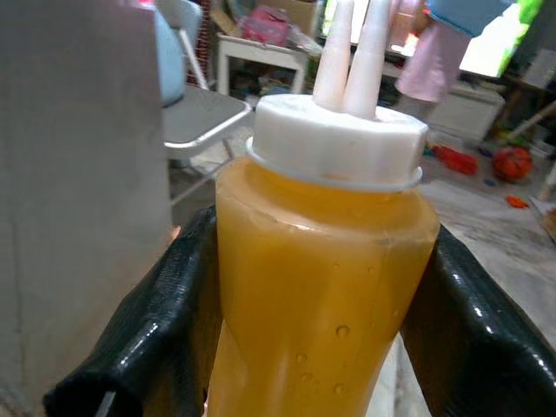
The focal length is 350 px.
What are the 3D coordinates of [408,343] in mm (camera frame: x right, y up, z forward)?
(31, -33, 82)

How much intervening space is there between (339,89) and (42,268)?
0.474 m

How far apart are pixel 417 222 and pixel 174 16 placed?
1195 mm

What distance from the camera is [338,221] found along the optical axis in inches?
2.39

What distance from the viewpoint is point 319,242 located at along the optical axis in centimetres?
5.9

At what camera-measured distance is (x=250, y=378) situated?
0.080 m

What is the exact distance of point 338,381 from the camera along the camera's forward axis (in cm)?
7.6

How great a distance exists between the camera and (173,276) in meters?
0.062

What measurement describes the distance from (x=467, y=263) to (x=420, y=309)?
1.5 centimetres

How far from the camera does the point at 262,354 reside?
75 millimetres

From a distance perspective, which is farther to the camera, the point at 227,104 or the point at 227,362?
the point at 227,104

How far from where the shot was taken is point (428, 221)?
2.66 inches

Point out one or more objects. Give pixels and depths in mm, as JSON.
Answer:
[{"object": "white twin-nozzle cap", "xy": [334, 139], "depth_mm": 57}]

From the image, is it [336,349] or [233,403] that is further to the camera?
[233,403]

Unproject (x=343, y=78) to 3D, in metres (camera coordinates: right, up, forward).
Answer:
(0.013, 0.024, 0.067)

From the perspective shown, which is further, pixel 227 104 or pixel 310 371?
pixel 227 104

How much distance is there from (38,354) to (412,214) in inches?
21.70

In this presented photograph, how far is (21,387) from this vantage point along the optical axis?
442mm
